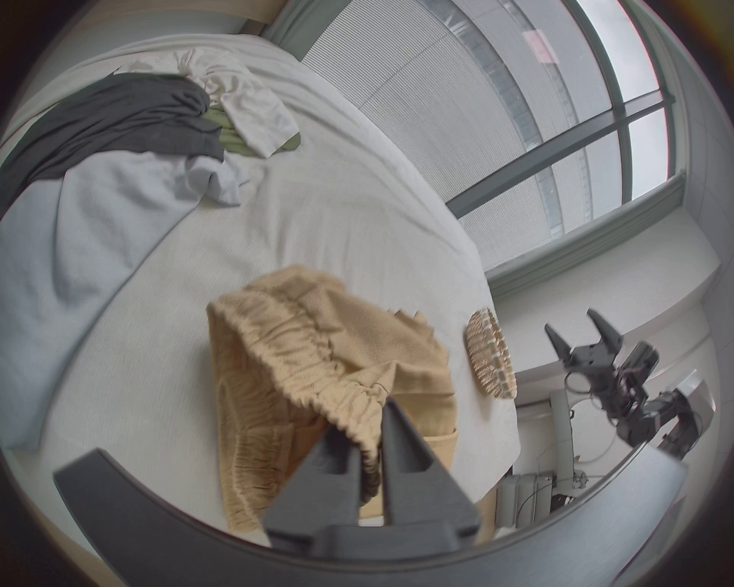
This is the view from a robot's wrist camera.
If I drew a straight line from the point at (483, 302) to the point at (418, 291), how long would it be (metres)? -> I get 0.636 m.
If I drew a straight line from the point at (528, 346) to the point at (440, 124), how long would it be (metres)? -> I get 1.868 m.
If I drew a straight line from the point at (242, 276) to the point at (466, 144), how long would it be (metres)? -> I get 1.419 m.
